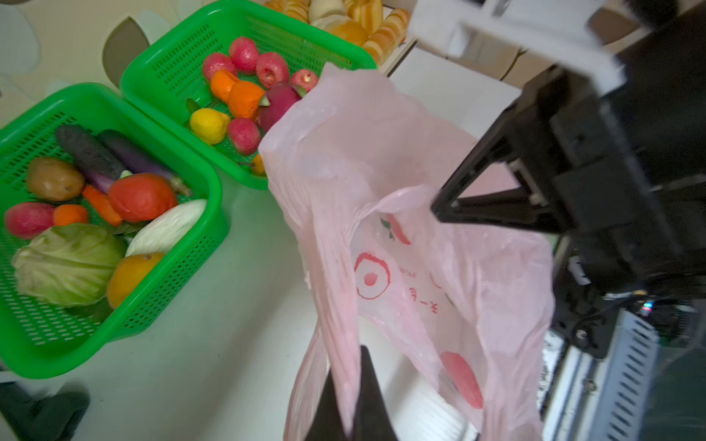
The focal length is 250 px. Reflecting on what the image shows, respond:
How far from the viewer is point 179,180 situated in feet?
1.306

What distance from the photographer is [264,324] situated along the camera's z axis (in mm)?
331

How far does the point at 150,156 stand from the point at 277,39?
0.292 metres

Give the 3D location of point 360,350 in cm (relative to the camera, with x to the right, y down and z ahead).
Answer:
(0.3, 4.3, 8.8)

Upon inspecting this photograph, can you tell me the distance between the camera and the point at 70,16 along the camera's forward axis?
0.365m

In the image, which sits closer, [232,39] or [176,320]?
[176,320]

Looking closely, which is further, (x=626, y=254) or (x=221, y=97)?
(x=221, y=97)

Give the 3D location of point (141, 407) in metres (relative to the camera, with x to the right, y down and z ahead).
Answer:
(-0.262, 0.218, 0.305)

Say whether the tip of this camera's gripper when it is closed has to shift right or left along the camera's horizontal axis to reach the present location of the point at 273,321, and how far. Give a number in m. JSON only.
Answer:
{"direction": "left", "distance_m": 0.105}

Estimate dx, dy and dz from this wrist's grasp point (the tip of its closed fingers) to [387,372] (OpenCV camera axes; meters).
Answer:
(0.044, 0.123, 0.207)

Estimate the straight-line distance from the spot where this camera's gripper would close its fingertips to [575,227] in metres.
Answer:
0.114

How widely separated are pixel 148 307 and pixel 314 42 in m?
0.434

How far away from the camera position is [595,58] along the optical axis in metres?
0.089

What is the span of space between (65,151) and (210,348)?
0.376 metres

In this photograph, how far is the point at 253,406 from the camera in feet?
0.975

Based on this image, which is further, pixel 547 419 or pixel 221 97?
pixel 221 97

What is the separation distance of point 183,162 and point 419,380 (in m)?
0.405

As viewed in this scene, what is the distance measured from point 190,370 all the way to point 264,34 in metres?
0.528

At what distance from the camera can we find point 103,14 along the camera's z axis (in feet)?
1.279

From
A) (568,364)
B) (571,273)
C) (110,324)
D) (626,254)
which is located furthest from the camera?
(571,273)

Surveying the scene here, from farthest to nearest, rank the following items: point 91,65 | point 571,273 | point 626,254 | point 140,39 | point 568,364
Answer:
1. point 140,39
2. point 91,65
3. point 571,273
4. point 568,364
5. point 626,254

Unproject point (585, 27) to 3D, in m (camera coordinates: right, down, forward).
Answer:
(0.088, -0.068, 0.093)

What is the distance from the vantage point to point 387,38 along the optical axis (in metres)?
0.484

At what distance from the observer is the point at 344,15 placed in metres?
0.496

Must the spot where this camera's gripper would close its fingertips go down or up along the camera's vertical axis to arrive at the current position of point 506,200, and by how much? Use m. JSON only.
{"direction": "up", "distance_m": 0.062}

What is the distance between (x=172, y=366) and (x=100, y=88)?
1.338 feet

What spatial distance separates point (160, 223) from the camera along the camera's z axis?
33.7cm
